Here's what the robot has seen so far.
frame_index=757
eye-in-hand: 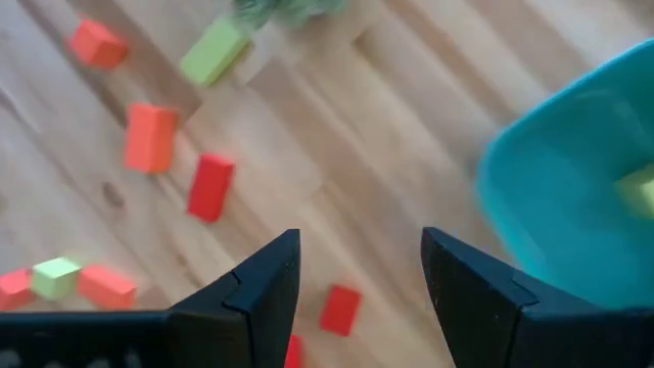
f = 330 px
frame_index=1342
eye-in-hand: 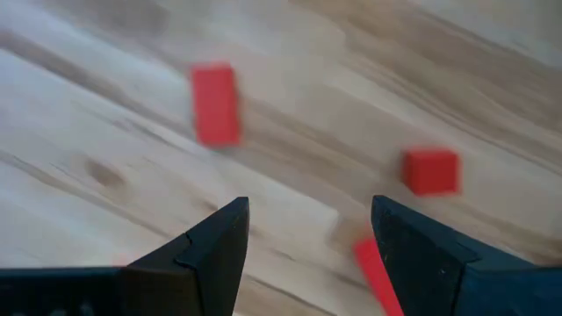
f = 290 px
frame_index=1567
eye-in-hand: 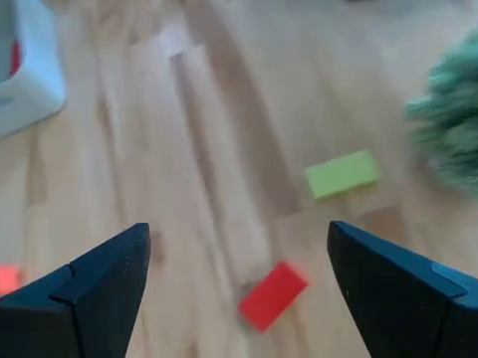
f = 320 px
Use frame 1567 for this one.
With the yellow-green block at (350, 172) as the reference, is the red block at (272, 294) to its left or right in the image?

left

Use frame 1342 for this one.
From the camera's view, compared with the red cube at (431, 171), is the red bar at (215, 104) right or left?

left

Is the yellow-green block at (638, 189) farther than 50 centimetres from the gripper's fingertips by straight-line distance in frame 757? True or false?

false

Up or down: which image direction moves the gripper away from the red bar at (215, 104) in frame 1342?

down

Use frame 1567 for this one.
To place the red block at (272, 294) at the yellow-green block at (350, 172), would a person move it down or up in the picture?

up

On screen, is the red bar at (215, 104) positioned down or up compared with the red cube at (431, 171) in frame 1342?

up

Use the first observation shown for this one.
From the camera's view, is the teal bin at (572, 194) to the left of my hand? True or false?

false

